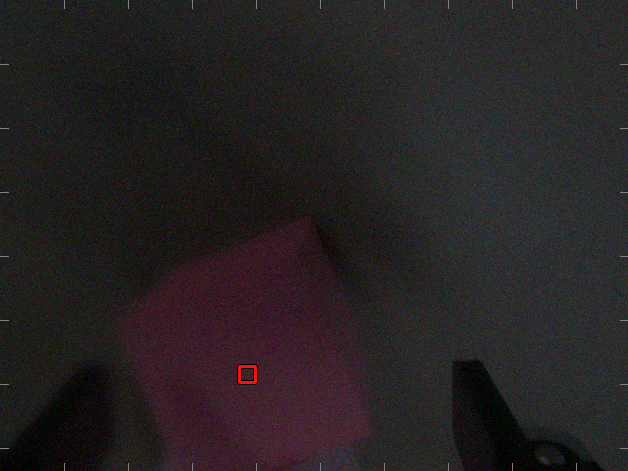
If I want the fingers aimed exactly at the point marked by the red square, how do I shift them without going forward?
10 millimeters left; 1 millimeter down
